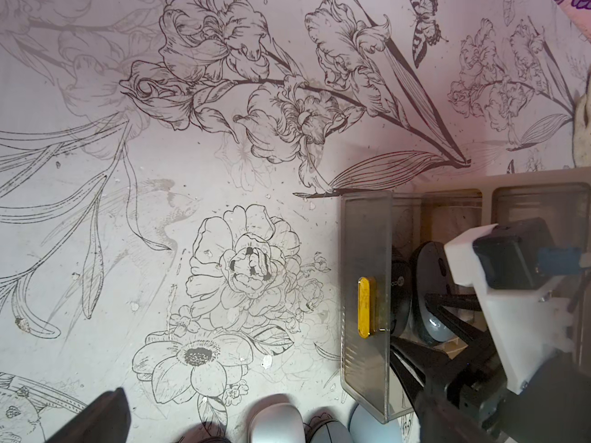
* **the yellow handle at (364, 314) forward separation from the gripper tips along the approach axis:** 6 in
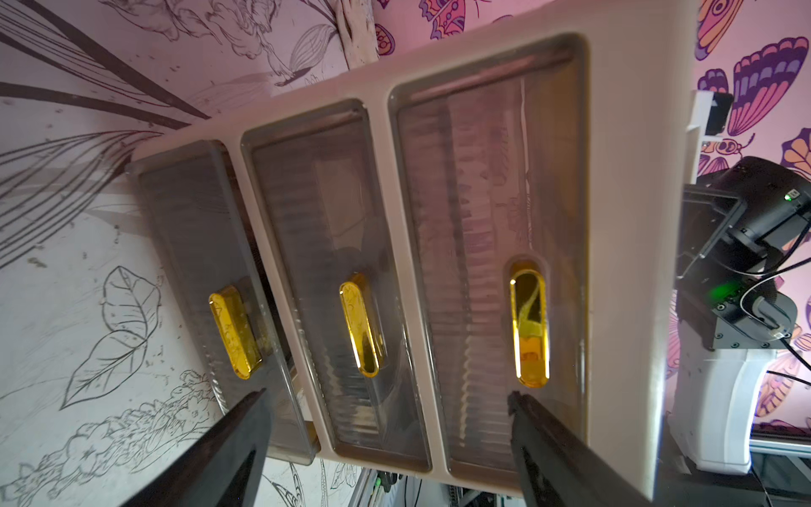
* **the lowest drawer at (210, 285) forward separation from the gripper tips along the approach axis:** 3 in
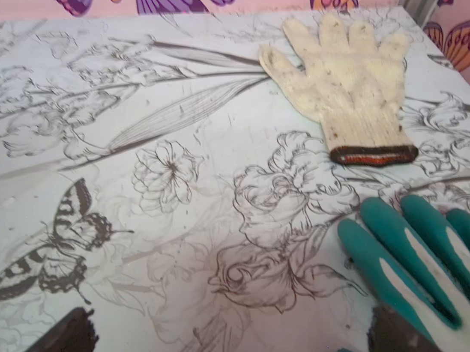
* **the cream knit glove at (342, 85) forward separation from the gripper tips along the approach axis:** 9 in
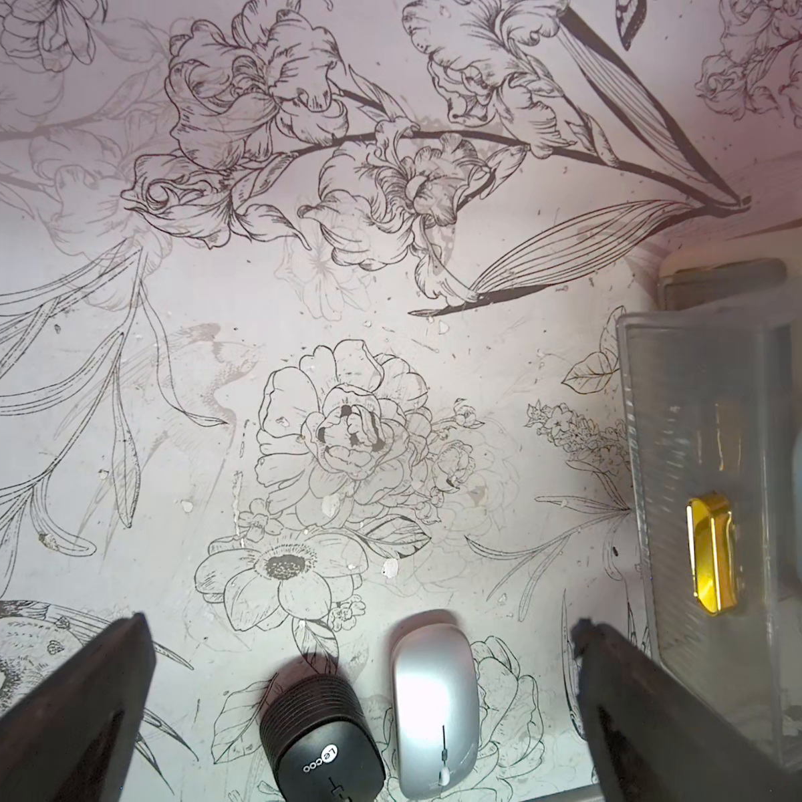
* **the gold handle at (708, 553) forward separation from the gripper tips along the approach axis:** 3 in
